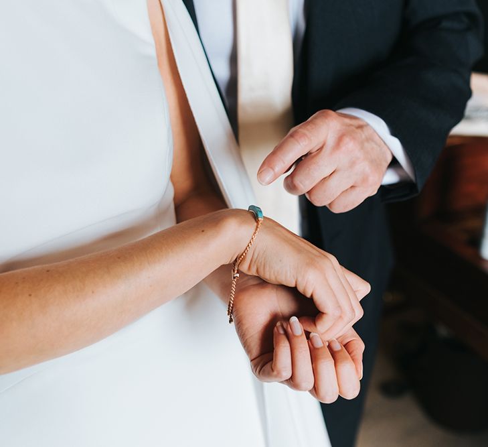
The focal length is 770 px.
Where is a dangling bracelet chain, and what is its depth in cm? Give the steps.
Position in the image: (241, 257)
Edge pixels: (229, 323), (258, 206)
Span in the image = √((258 - 229)² + (323 - 206)²) = 121 px
True span ≈ 8.5 cm
Depth = focal length × true span / span in the image = 770 × 8.5 / 121 = 54.1 cm
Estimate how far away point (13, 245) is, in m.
0.515
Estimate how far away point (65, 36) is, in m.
0.530
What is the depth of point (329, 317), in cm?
53.1
